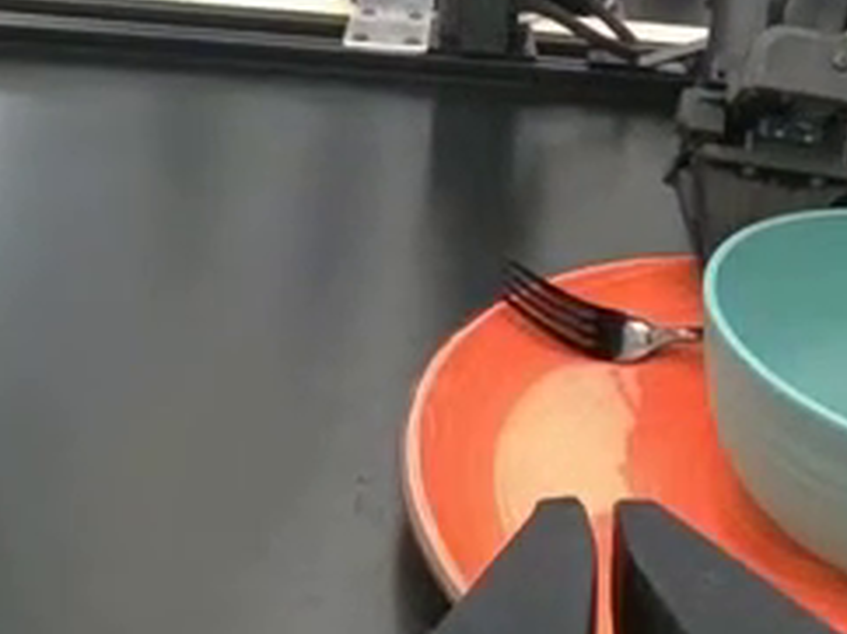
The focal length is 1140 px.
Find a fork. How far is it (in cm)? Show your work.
Location: (600, 327)
Opposite edges: (504, 292), (662, 349)
Apparent span = √((662 − 504)² + (349 − 292)²) = 168 px
Real span ≈ 6.1 cm
Distance = focal length × real span / apparent span = 1140 × 6.1 / 168 = 41.4 cm
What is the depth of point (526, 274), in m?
0.481
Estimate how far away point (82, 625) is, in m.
0.302
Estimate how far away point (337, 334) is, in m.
0.434
